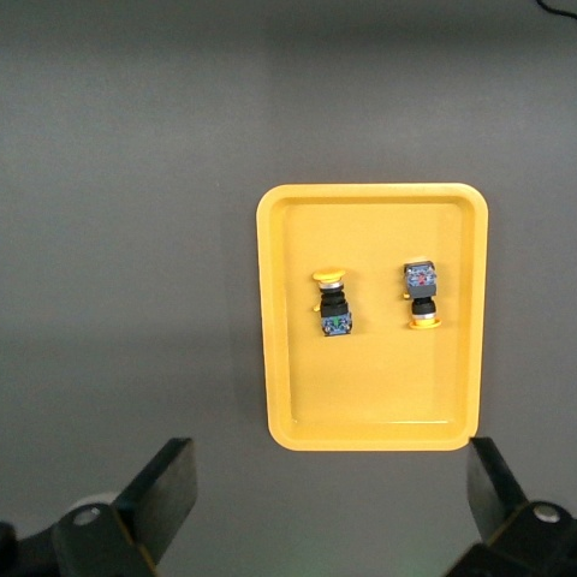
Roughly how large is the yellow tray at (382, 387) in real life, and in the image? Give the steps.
Physical size ≈ 33.4 cm
Edge pixels: (372, 184), (372, 448)
Size in the image = 448 − 184 = 264 px
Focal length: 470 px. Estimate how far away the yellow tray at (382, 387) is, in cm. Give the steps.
Distance = focal length × physical size / size in the image = 470 × 33.4 / 264 = 59.5 cm
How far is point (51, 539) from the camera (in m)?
0.103
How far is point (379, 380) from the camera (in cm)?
60.7
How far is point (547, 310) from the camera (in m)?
0.583
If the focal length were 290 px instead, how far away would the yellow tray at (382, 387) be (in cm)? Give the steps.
Distance = focal length × physical size / size in the image = 290 × 33.4 / 264 = 36.7 cm
